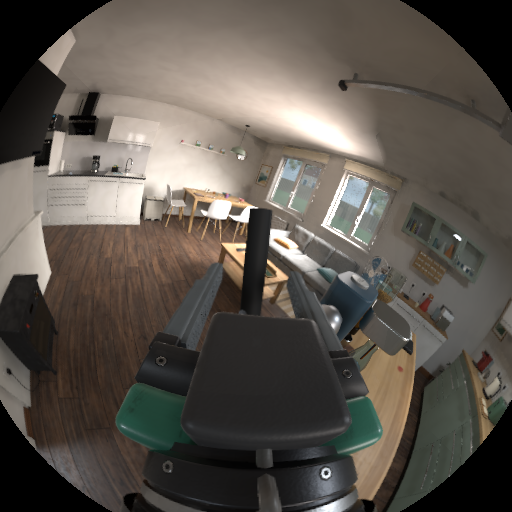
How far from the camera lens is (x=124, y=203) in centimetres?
247.2

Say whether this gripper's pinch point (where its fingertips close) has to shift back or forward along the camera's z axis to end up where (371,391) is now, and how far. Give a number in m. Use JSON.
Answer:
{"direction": "forward", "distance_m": 0.277}

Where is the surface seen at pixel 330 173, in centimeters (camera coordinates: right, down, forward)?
(143.3, -158.7, 294.5)

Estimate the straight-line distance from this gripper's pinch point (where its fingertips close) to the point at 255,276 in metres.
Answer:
0.007

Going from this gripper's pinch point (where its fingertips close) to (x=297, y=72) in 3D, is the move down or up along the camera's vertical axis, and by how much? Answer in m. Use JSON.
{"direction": "up", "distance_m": 1.565}

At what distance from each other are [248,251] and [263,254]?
14 millimetres

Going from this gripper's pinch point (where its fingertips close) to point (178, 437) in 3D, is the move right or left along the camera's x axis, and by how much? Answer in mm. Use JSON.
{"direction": "left", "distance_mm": 19}

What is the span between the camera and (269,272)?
2072 mm

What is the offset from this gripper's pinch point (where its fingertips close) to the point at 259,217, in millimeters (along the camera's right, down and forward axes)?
(4, -52, -15)

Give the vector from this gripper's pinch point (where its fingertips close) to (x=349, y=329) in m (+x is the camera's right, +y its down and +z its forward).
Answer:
(0.177, 0.120, 0.114)

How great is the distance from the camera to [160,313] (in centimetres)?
148.9

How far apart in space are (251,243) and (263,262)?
0.021 metres

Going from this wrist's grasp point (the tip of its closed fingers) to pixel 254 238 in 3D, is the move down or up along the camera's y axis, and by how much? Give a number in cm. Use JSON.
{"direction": "up", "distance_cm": 3.4}

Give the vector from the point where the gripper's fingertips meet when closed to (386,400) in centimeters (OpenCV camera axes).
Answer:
(52.7, 56.4, 23.2)

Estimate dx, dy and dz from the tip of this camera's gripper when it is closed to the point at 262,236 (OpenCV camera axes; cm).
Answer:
(0.6, -3.6, -1.2)

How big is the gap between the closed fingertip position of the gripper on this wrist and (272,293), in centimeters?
213.8

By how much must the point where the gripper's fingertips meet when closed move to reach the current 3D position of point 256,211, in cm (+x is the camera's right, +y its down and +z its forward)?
(0.1, -5.7, -1.5)

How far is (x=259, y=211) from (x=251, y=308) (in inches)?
3.58

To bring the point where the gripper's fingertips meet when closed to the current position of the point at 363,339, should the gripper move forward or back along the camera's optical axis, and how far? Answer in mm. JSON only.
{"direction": "forward", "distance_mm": 570}

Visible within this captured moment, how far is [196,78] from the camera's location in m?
1.275
